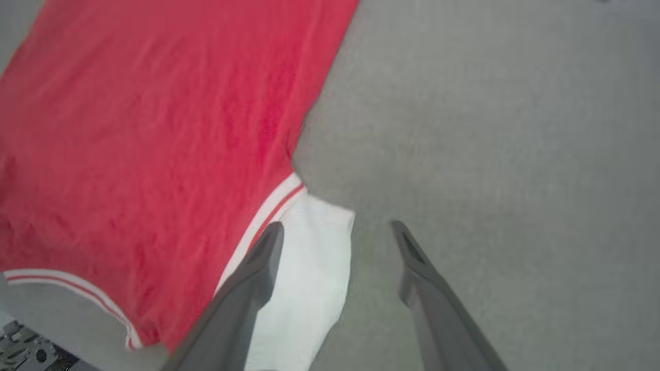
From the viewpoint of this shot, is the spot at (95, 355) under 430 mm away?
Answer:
Yes
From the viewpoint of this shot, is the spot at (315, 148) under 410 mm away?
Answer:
Yes
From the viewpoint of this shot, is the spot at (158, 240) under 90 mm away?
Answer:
No
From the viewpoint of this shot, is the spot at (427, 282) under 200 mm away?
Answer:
Yes
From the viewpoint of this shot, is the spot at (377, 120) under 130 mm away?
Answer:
No
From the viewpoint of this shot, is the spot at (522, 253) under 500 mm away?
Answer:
Yes
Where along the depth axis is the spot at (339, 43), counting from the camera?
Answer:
The spot at (339, 43) sits 238 mm from the camera.
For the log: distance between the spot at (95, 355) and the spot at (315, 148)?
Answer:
The spot at (315, 148) lies at a distance from the spot at (95, 355) of about 276 mm.
